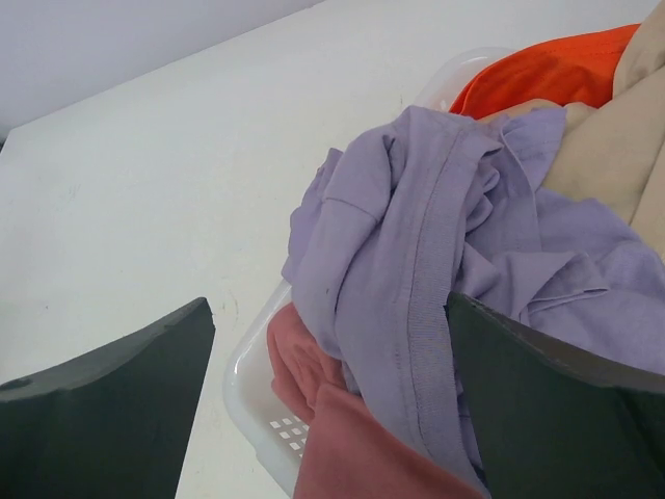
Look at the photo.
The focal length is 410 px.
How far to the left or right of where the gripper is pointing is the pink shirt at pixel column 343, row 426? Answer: That's 0.3 inches right.
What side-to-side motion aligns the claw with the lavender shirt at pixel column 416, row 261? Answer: 1.6 inches right, approximately.
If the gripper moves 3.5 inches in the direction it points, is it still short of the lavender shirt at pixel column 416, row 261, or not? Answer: no
